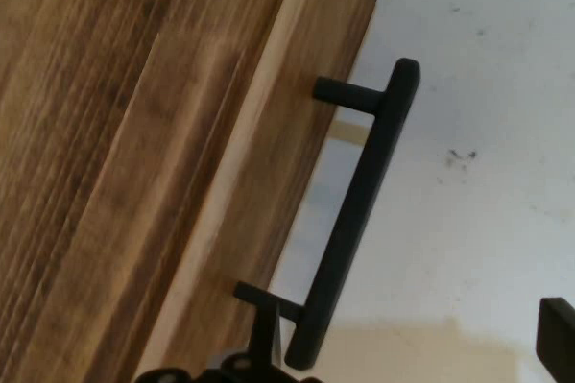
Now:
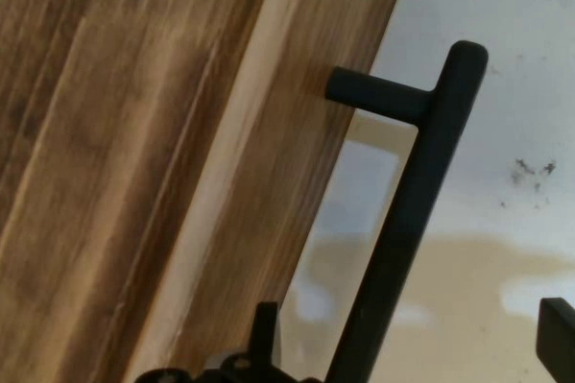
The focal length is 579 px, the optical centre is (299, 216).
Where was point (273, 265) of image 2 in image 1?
[274, 217]
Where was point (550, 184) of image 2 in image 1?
[473, 166]
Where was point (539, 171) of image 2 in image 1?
[465, 157]
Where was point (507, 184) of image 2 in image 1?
[443, 167]
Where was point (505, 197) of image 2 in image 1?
[441, 175]
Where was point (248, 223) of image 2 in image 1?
[259, 173]
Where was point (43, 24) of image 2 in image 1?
[131, 38]
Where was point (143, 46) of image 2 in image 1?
[198, 50]
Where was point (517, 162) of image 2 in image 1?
[450, 151]
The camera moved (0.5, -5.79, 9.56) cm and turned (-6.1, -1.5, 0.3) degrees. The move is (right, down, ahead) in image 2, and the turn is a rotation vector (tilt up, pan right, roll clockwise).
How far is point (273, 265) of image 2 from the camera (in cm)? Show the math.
In image 1: (274, 217)
Lens distortion: small
With the camera's turn undone = (274, 217) rotated by (6.1, 1.5, -0.3) degrees = (289, 155)
Parallax in y = 155 − 265 = -110 px
Pixels from centre = 155 − 216 = -61 px
Depth = (focal length × move down − pixels from centre × move ahead) ÷ parallax = (579 × (-5.79) − (-61) × 9.56) ÷ (-110) = (-3352.41 − (-583.16)) ÷ (-110) = -2769.25 ÷ (-110) = 25.2 cm
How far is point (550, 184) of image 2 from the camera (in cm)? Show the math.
In image 1: (473, 166)
Lens distortion: small
With the camera's turn undone = (473, 166) rotated by (6.1, 1.5, -0.3) degrees = (492, 101)
Parallax in y = 101 − 184 = -83 px
Pixels from centre = 101 − 216 = -115 px
Depth = (focal length × move down − pixels from centre × move ahead) ÷ parallax = (579 × (-5.79) − (-115) × 9.56) ÷ (-83) = (-3352.41 − (-1099.4)) ÷ (-83) = -2253.01 ÷ (-83) = 27.1 cm
